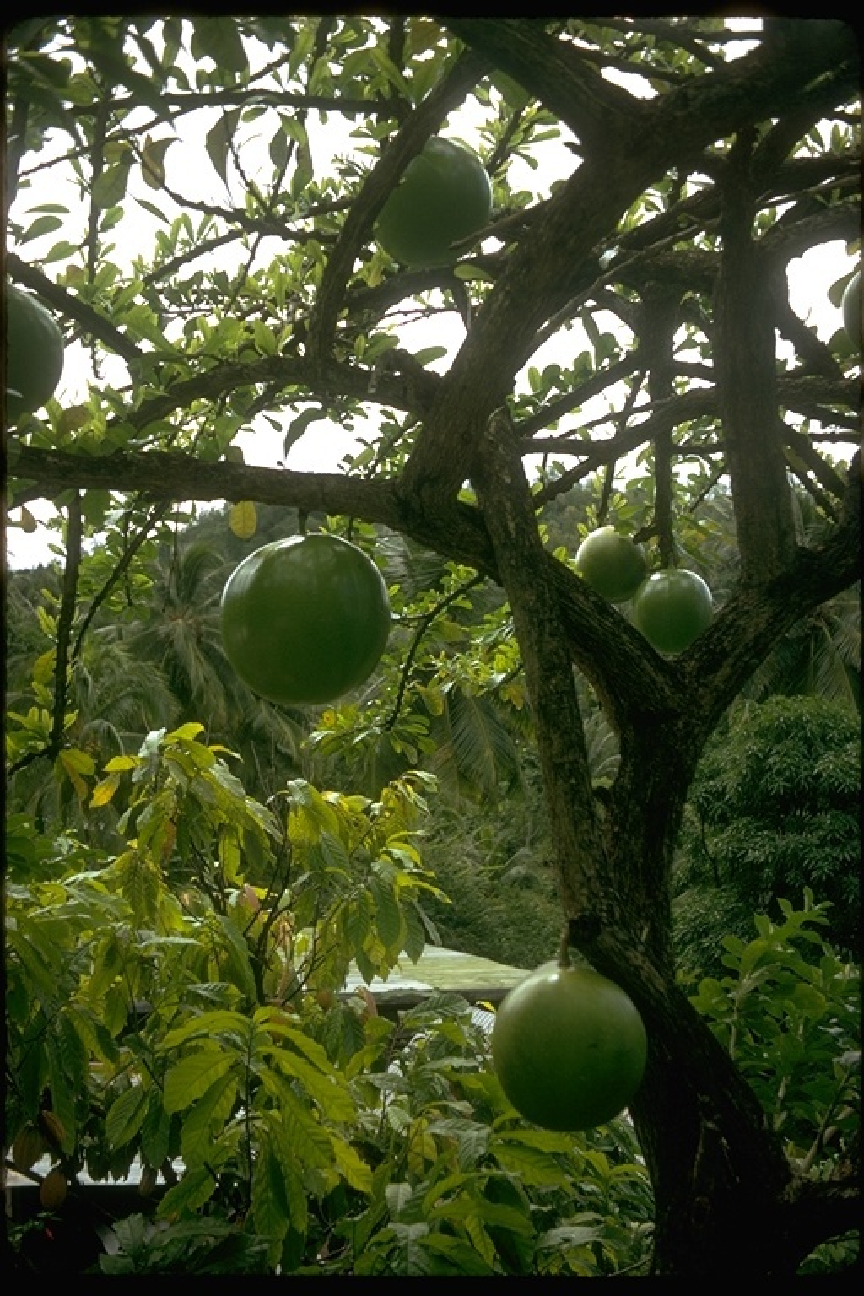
Of the large green fruit at 306,618 and the small green fruit at 569,1047, the more remote from the camera is the large green fruit.
The estimated distance from the large green fruit at 306,618 to the green leaf at 208,1119 is 0.83 metres.
When the green leaf at 208,1119 and the tree trunk are compared by camera distance, the farther is the green leaf.
The picture puts the point at 670,707 at a depth of 2.48 metres.
Seen from the camera, the point at 783,604 lies at a depth of 2.66 metres.
The distance from the camera to the point at 726,1096 is 2.22 metres.
The point at 635,726 sits 2.48 metres from the camera.
